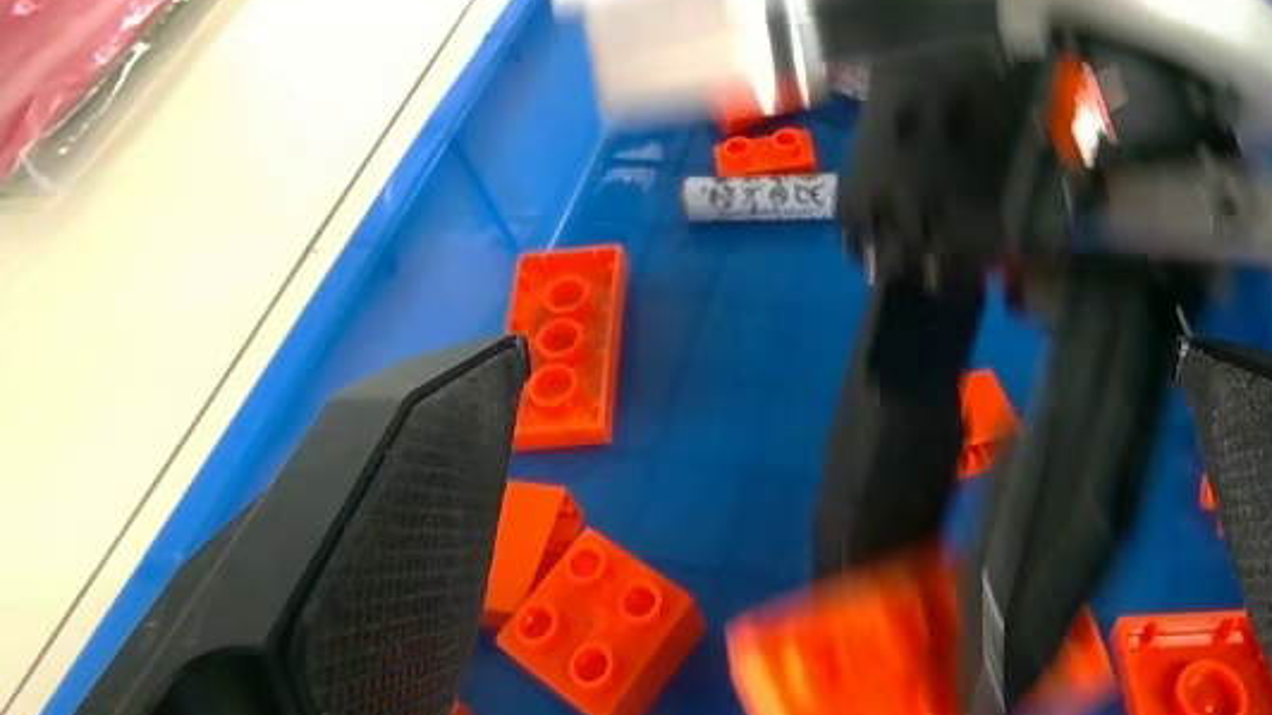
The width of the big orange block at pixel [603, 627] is 3.3 cm.
